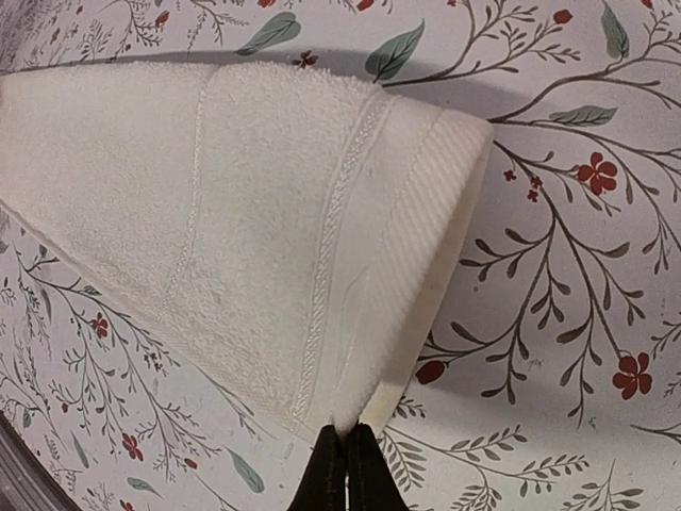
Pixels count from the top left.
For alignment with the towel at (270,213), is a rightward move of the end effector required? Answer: Nope.
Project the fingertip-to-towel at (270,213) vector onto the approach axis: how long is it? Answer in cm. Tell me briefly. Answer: 6.4 cm.
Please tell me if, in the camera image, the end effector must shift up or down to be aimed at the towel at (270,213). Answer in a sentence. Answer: It has to go up to point at the towel at (270,213).
